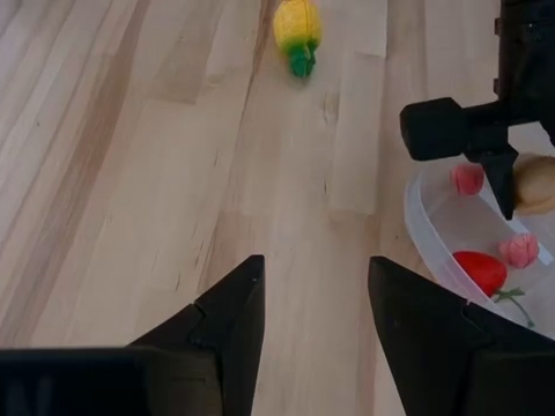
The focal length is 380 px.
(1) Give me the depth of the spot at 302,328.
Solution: about 0.289 m
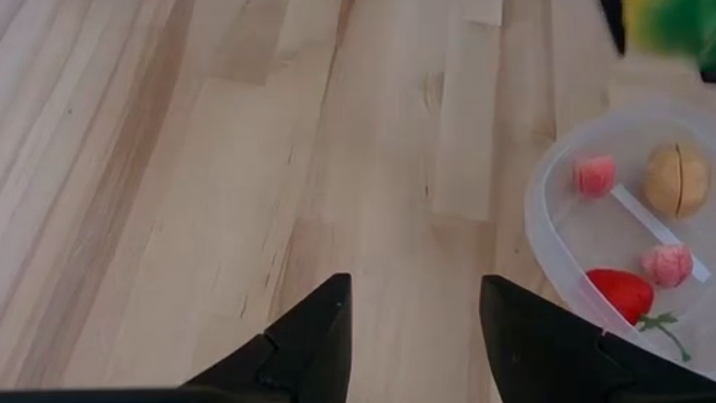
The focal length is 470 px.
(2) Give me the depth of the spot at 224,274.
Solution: about 0.305 m
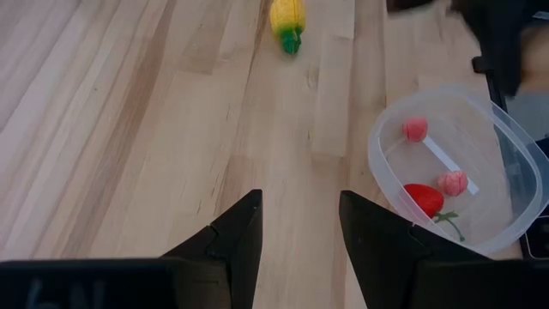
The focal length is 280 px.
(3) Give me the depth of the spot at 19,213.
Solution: about 0.279 m
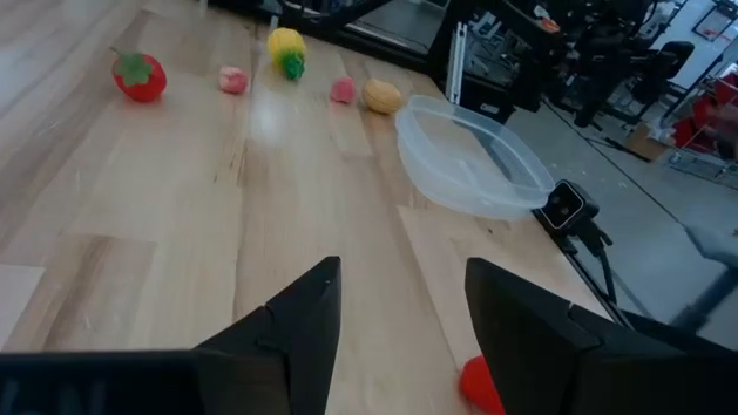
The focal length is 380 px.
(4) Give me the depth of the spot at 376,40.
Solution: about 0.732 m
